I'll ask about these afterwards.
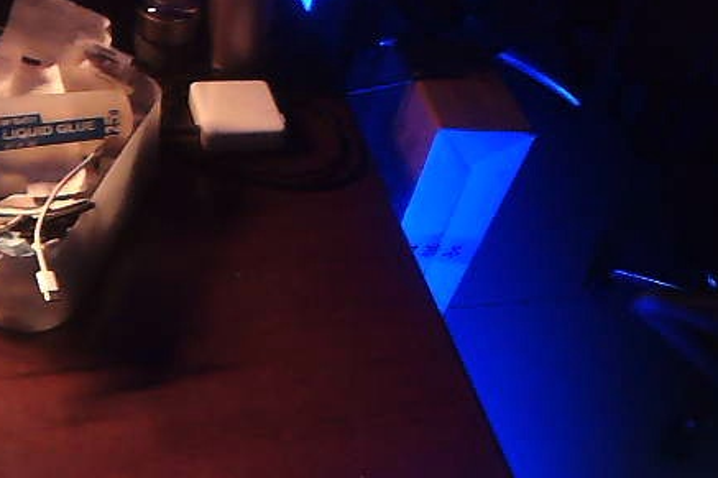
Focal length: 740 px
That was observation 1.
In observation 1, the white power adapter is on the left.
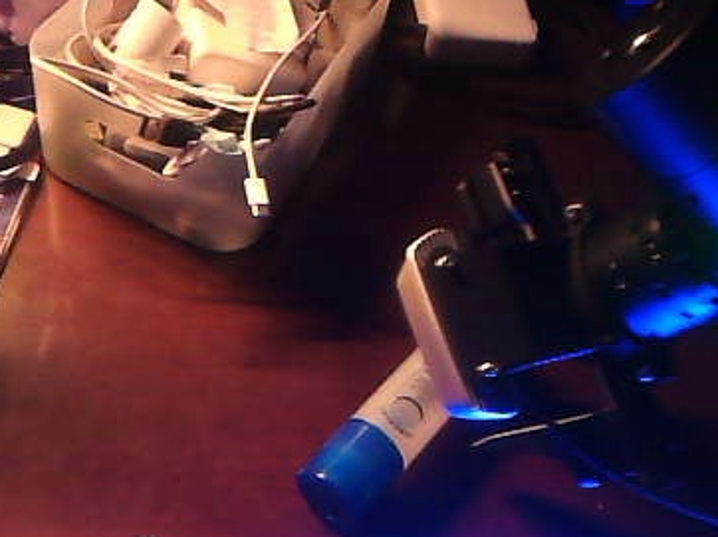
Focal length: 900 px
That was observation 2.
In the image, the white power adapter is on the right.
